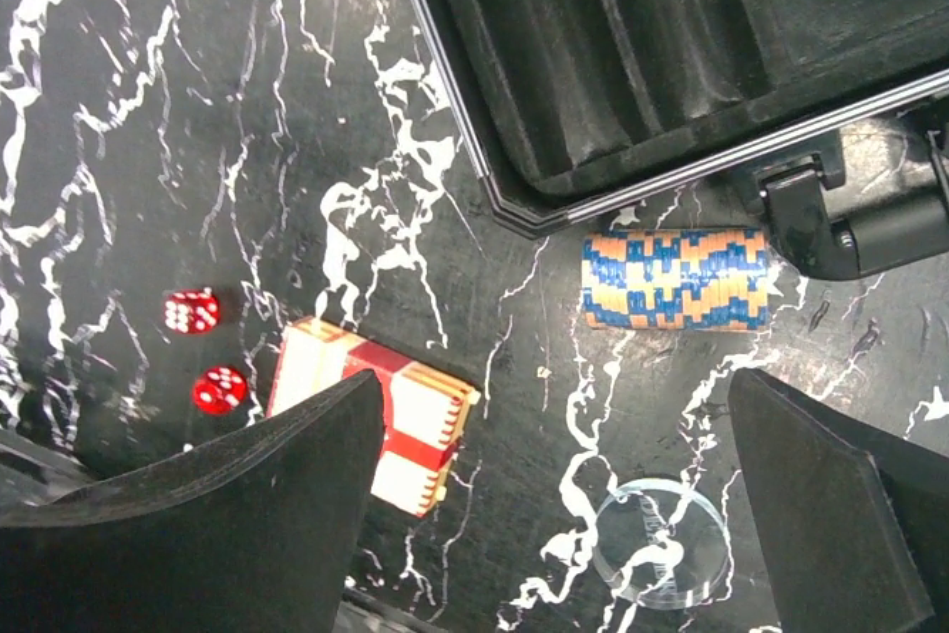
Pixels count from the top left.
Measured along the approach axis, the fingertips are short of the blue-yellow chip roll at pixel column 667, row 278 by 2.7 inches.
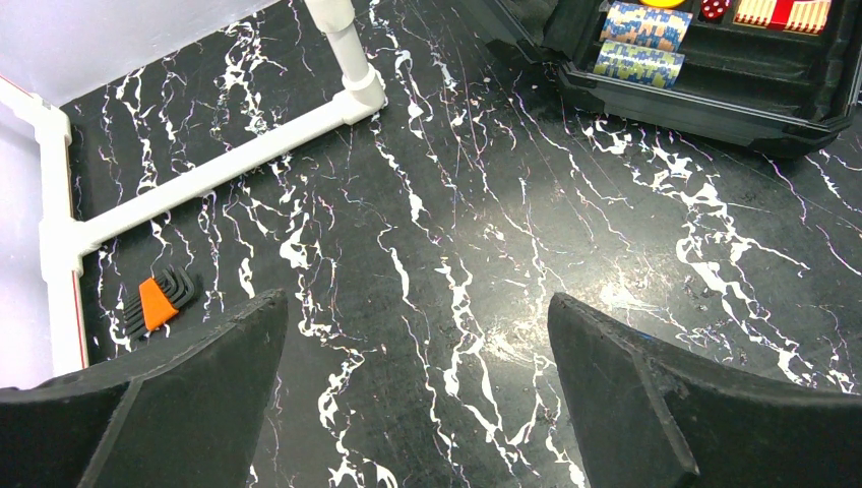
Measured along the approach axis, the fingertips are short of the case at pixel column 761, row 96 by 9.8 inches.
